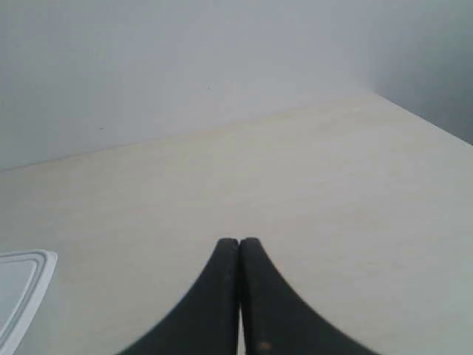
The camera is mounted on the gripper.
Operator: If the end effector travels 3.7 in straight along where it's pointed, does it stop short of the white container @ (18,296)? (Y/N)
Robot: Y
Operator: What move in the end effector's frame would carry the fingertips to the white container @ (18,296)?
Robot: Go 20.9 cm to the left, 17.2 cm down and 19.0 cm forward.
